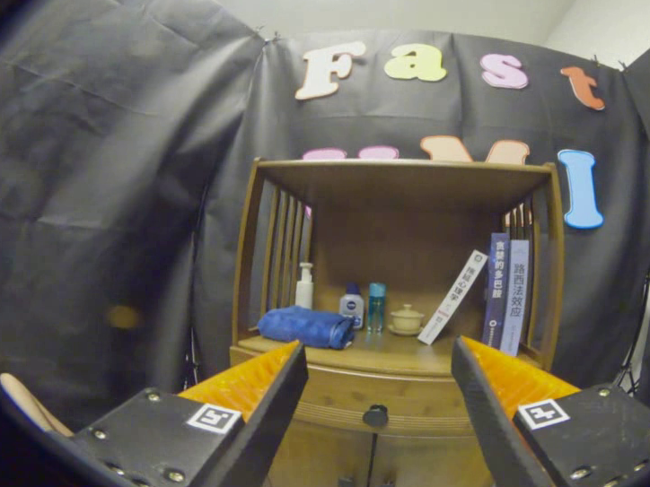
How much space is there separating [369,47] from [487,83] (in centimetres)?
59.5

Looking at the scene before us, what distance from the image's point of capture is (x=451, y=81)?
0.925 meters

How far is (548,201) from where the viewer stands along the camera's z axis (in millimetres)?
394

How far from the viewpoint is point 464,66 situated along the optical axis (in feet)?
3.067

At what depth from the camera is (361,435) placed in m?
0.382

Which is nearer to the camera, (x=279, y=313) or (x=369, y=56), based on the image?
(x=279, y=313)

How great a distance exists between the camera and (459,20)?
1.136m

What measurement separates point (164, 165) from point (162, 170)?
22mm

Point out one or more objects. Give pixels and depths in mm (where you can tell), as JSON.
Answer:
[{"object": "wooden cabinet", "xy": [396, 359], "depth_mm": 482}, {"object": "black cloth wall", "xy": [97, 193]}, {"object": "drawer knob", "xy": [375, 416], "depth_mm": 369}]

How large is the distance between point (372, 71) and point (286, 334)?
3.815 feet

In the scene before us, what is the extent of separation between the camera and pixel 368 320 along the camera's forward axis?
0.703m

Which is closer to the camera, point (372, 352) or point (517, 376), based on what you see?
point (517, 376)

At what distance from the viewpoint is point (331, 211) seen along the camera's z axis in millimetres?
861

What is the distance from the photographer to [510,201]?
57.6 centimetres

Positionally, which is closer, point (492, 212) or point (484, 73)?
point (492, 212)

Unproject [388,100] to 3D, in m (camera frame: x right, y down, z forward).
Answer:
(0.213, -0.613, 0.955)

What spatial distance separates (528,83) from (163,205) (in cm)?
145.8

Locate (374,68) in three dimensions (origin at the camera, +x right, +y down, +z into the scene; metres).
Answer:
(0.172, -0.850, 1.029)
